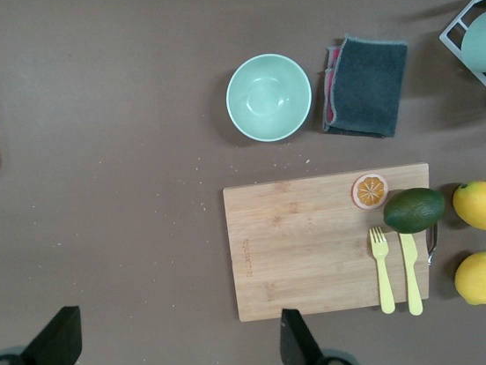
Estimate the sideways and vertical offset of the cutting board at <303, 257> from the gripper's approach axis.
Right 17.5 centimetres, then down 9.5 centimetres
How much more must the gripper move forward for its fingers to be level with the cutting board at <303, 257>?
About 39.3 centimetres
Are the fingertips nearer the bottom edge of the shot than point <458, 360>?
Nope
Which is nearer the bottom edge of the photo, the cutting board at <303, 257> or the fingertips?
The fingertips
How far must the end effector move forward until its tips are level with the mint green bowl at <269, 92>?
About 37.0 centimetres
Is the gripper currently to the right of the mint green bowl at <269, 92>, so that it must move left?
Nope
